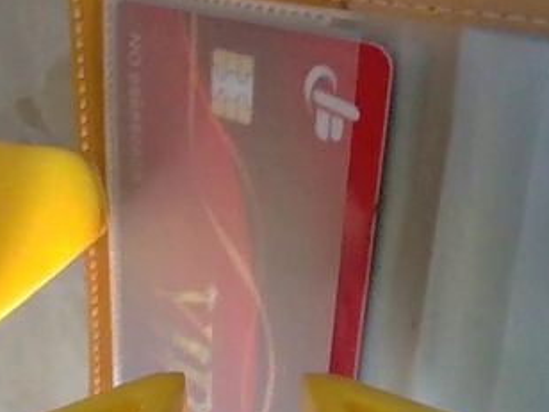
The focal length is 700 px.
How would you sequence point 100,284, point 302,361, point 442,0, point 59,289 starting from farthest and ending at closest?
point 59,289 > point 100,284 > point 302,361 > point 442,0

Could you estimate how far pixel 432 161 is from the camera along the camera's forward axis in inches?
3.78

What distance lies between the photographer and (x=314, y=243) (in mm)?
111

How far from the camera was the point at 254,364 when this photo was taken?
125 millimetres

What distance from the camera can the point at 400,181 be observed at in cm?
10.0

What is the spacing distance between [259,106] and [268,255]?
0.025 metres

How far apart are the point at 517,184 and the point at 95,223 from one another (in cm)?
6.9

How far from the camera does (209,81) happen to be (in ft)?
0.379

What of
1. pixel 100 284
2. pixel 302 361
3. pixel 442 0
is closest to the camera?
pixel 442 0

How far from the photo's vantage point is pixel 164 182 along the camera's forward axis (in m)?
0.128

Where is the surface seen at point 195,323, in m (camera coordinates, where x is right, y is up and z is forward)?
(-0.015, -0.022, 0.133)

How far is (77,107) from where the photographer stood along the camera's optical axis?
0.141 meters

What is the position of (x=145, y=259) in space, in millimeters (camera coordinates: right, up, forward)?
(-25, -10, 137)

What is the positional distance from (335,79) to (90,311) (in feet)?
0.291

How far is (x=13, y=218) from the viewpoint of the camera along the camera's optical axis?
104 mm

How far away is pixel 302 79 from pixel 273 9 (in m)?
0.012

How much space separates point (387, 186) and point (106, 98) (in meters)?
0.061

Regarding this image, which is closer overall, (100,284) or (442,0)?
(442,0)

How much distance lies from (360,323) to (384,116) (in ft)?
0.106

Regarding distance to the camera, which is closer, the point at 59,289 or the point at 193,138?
the point at 193,138

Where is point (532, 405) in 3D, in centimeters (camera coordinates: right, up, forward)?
(3.1, -2.4, 8.9)

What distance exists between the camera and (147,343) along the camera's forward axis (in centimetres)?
14.4

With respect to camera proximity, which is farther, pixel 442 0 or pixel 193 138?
pixel 193 138
